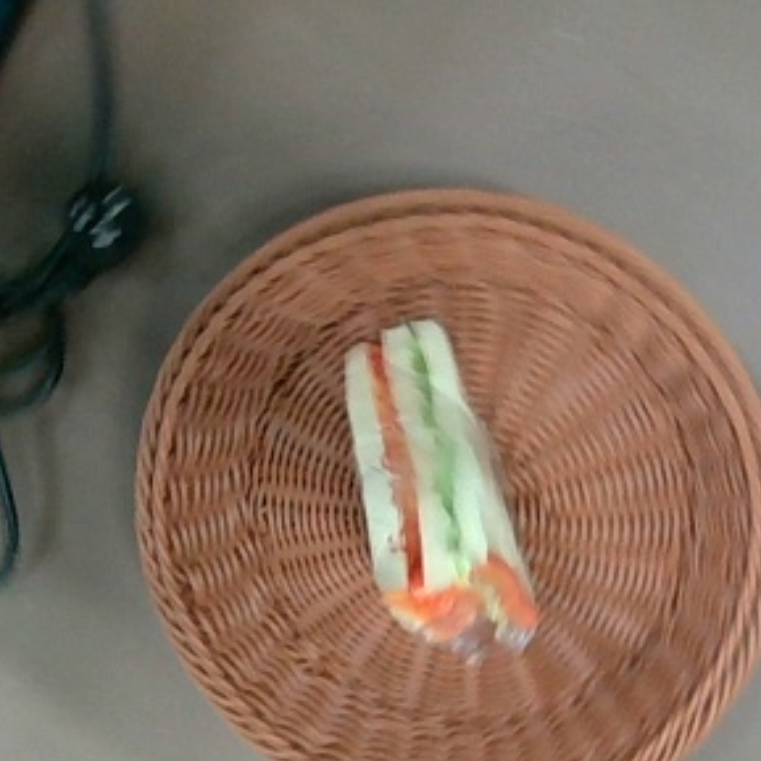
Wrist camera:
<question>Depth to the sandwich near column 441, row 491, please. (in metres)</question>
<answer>Roughly 0.400 metres.</answer>
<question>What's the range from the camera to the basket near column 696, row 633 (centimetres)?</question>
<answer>Looks like 47.1 centimetres.</answer>
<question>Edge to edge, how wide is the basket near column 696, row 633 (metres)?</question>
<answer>Close to 0.293 metres.</answer>
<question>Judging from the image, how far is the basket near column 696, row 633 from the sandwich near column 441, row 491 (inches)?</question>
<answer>Best guess: 5.8 inches.</answer>
